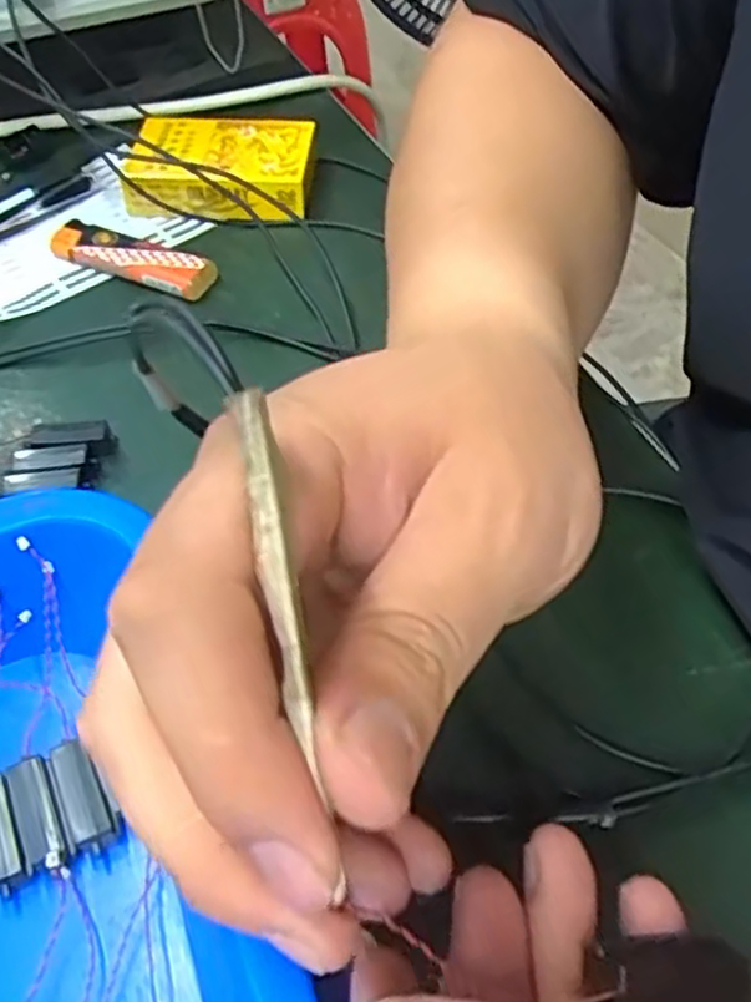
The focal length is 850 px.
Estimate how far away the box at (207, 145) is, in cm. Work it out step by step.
Edges: (118, 166), (312, 166)
Actual size ≈ 9.6 cm
Size in pixels = 312 - 118 = 194 px
Depth = focal length × actual size / size in pixels = 850 × 9.6 / 194 = 42.1 cm
